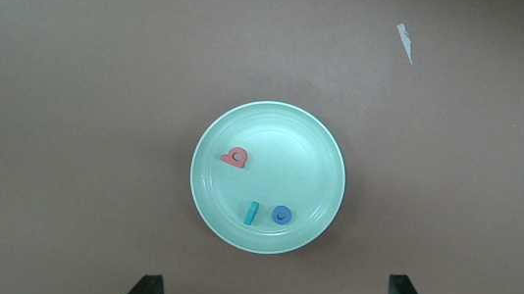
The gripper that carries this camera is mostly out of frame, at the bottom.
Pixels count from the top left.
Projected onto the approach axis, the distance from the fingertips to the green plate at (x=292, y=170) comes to 0.344m.
